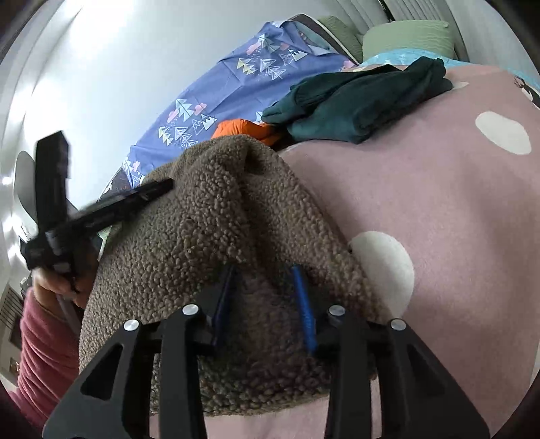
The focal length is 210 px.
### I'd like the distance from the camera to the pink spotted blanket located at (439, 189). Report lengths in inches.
Around 4.6 inches.

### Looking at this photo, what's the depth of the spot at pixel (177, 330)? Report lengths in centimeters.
Around 6.2 centimeters.

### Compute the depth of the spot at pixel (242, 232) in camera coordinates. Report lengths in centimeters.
Around 12.8 centimeters.

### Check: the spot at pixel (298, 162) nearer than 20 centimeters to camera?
No.

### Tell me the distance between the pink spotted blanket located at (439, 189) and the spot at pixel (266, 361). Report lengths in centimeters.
Around 16.1 centimeters.

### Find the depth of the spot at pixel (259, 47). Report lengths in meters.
Around 0.806 meters.

